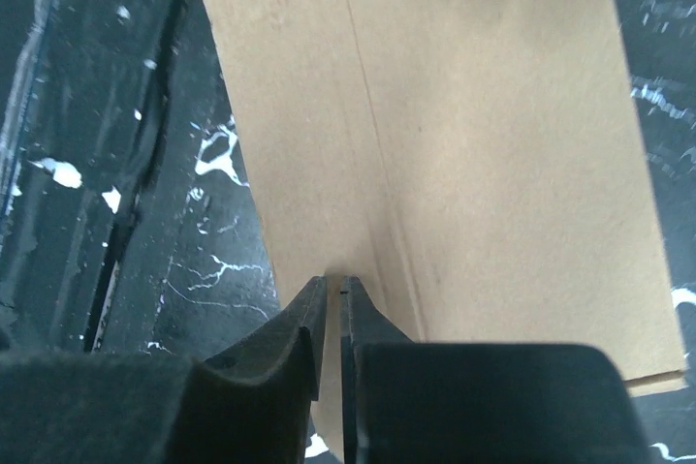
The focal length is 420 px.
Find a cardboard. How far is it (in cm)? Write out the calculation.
Position in the image: (493, 144)
Opposite edges: (254, 196), (653, 196)
Size in pixels = 653 - 254 = 399 px
Real size ≈ 14.2 cm
Depth = focal length × real size / size in pixels = 420 × 14.2 / 399 = 14.9 cm
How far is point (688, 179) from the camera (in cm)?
19.2
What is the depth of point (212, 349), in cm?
22.1
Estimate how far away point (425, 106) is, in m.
0.147
